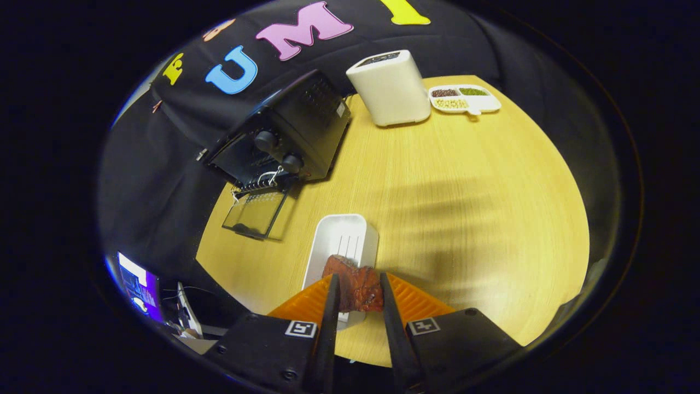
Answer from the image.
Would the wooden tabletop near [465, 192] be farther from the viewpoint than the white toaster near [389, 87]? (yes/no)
No
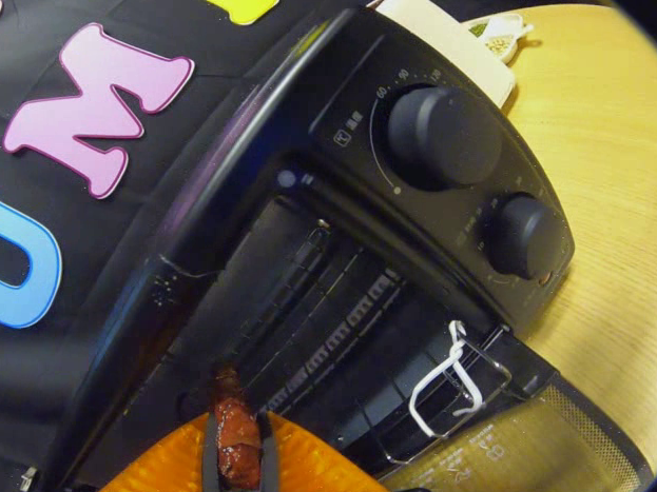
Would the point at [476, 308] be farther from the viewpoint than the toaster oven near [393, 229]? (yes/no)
Yes
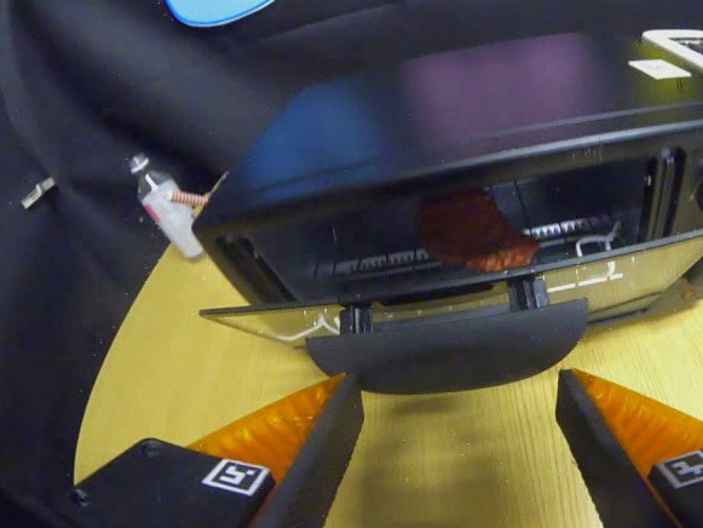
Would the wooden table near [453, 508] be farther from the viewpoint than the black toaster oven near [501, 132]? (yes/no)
Yes
